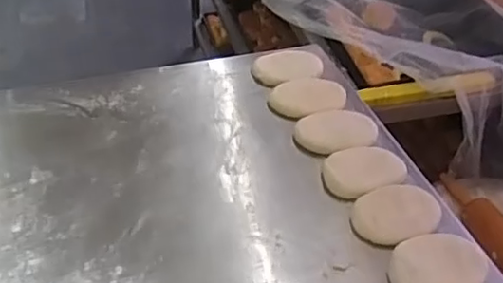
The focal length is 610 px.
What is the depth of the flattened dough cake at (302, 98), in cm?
84.5
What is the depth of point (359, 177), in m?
0.736
